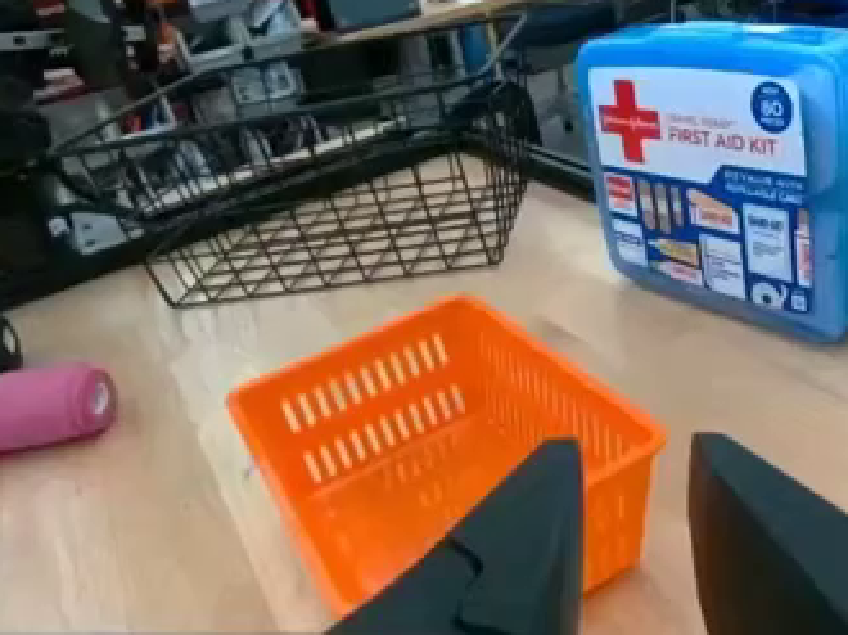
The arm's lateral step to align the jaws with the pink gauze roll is 27 centimetres to the left.
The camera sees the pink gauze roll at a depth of 42 centimetres.
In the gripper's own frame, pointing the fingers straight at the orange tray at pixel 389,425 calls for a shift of 8 centimetres to the left and 11 centimetres down.
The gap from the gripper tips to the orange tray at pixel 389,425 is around 27 centimetres.
